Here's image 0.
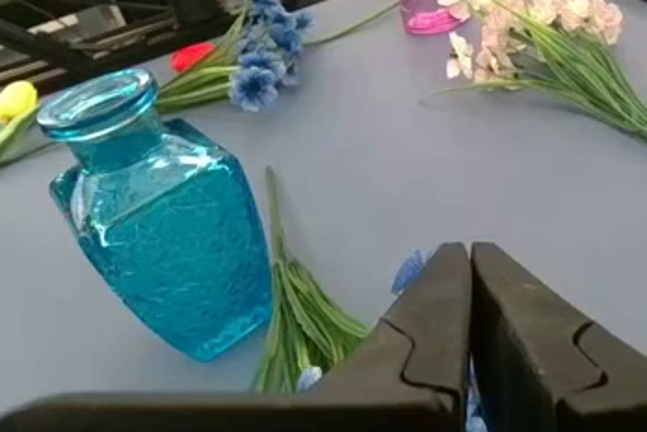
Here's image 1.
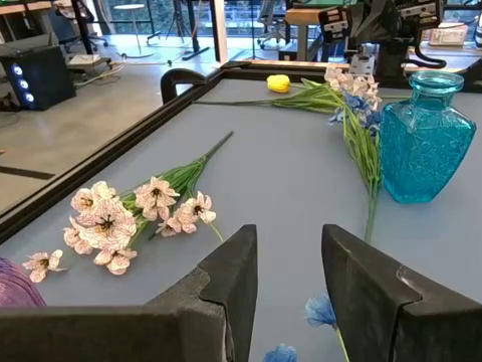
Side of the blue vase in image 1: right.
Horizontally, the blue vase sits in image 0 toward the left.
